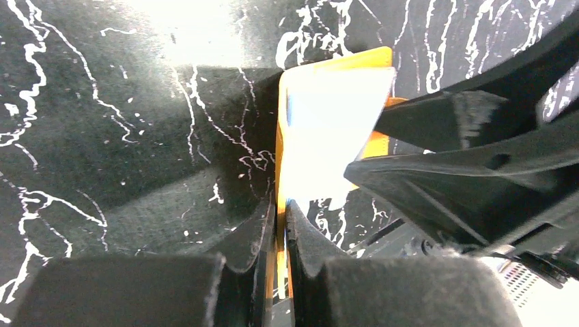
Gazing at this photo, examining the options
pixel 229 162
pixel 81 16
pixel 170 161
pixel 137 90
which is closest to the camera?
pixel 81 16

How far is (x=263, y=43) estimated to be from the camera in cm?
16.0

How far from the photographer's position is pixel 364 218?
0.950ft

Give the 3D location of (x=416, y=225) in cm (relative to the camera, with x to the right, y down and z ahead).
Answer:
(7.3, 3.3, 16.3)

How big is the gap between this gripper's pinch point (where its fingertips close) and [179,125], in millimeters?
66

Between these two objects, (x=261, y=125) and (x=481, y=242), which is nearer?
(x=481, y=242)

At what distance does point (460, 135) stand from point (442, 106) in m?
0.024

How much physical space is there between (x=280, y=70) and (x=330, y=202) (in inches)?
4.88

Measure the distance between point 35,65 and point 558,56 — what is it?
0.228m

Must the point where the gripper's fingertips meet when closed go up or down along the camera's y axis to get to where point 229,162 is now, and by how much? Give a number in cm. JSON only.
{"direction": "up", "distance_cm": 2.0}

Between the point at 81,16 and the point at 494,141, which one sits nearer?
the point at 81,16

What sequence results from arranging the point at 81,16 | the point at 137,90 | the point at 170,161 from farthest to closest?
the point at 170,161 → the point at 137,90 → the point at 81,16

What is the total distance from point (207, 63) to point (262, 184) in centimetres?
8.7

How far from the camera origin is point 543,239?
0.436ft

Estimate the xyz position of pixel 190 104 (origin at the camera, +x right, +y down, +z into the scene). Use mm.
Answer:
(-49, -32, 154)

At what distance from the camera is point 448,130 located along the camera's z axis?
7.27 inches

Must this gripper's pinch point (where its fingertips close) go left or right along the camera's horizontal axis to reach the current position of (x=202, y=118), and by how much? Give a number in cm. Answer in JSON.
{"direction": "left", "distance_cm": 4.2}

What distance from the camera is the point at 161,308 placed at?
3.0 centimetres

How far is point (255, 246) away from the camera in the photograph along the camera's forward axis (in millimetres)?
83

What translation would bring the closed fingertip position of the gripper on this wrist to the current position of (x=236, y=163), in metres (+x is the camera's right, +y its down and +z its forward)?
(-0.027, -0.020, 0.035)

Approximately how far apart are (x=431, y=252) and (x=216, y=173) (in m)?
0.328

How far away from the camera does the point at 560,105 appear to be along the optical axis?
43.6 cm

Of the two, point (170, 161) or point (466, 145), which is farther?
point (466, 145)

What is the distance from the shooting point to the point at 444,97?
0.565 feet

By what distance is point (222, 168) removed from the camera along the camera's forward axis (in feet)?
0.594

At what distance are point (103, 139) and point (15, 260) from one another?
0.242 ft

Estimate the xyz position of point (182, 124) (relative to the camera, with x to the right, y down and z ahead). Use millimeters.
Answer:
(-54, -22, 156)
